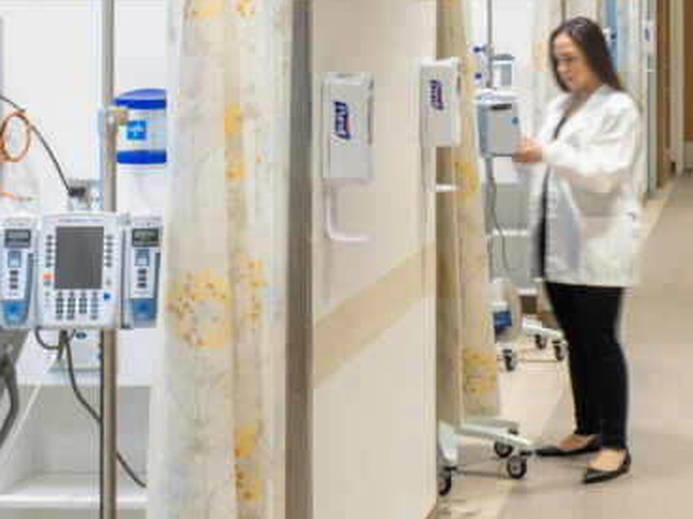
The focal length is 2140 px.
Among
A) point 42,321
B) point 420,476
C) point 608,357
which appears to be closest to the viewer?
point 42,321

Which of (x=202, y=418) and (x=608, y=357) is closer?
(x=202, y=418)

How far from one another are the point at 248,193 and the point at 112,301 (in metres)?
0.45

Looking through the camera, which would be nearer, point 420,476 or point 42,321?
point 42,321

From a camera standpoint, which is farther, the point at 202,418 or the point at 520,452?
the point at 520,452

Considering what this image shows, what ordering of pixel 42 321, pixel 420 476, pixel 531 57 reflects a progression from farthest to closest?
pixel 531 57 → pixel 420 476 → pixel 42 321

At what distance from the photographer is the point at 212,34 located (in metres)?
3.79

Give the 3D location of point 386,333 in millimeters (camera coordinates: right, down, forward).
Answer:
(98, 178, 5181)

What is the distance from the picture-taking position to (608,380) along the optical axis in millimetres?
6973

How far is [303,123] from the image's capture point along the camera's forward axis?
14.0ft

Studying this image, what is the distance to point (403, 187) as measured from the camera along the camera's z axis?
211 inches

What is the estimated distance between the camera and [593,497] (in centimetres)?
662

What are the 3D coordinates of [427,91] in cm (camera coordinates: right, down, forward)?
(21, -42, 541)

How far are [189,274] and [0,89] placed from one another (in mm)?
1359

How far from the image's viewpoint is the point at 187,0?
12.4 feet

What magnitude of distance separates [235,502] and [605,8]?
11711 mm

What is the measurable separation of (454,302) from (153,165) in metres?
1.91

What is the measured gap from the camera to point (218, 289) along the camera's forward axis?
12.5ft

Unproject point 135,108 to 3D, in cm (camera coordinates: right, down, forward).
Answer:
(-47, -34, 489)

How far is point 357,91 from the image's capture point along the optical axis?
4376mm

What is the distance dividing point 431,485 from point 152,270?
8.34ft

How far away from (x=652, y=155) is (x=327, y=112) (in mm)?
14079

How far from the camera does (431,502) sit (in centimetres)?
598
